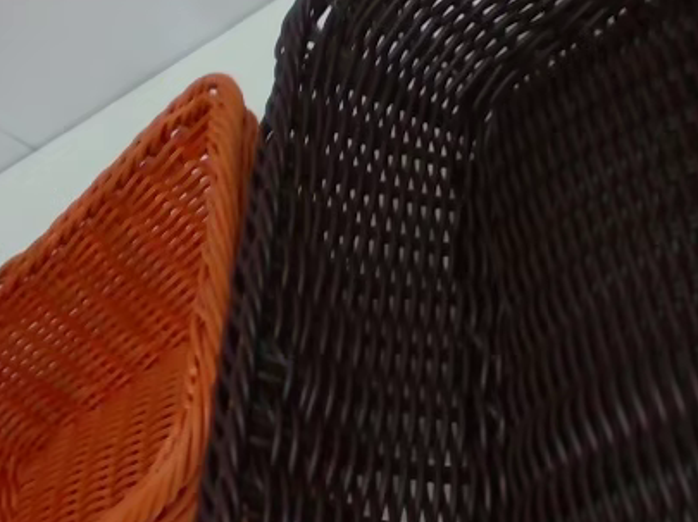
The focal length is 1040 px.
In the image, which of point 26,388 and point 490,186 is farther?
point 26,388

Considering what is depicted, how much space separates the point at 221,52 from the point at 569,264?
15.65 inches

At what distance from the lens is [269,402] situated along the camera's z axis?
309 mm

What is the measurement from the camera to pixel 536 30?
0.40m

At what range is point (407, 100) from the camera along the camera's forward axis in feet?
1.34

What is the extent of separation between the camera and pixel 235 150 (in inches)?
15.19

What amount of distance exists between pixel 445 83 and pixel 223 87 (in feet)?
0.29

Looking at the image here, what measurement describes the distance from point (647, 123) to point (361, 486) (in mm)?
156

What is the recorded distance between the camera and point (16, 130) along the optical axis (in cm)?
85.4

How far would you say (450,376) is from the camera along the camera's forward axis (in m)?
0.35

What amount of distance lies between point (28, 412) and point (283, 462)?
0.30 m

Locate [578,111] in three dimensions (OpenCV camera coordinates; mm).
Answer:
(84, -55, 384)

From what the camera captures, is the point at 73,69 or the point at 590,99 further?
the point at 73,69

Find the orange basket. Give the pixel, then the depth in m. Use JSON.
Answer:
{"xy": [31, 445], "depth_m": 0.566}

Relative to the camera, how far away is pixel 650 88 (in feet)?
1.19

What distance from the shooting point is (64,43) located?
744mm

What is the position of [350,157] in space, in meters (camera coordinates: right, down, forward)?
(0.001, -0.038, 0.379)

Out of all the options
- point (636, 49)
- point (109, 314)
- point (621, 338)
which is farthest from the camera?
point (109, 314)

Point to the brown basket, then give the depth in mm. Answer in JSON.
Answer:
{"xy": [581, 273], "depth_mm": 344}
